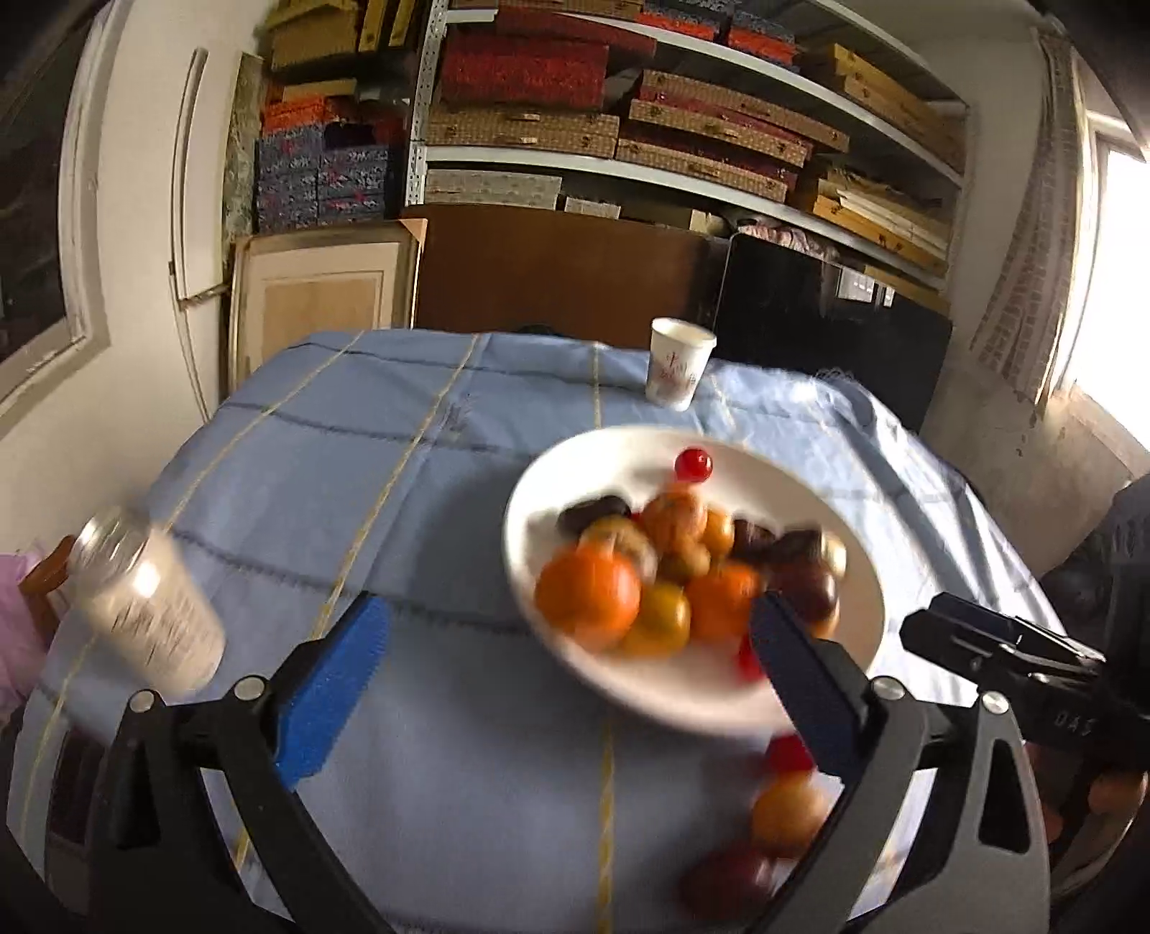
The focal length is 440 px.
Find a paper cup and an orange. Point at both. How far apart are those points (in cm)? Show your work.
Paper cup: at (681, 348), depth ≈ 43.2 cm
Orange: at (589, 588), depth ≈ 18.1 cm
Difference in the image plane ≈ 20.6 cm
Depth difference = 43.2 - 18.1 = 25.1 cm
Distance = √(difference in the image plane² + depth difference²) = √(20.6² + 25.1²) = 32.5 cm
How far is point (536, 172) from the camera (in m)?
1.075
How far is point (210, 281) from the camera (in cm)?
95.0
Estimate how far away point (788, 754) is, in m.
0.157
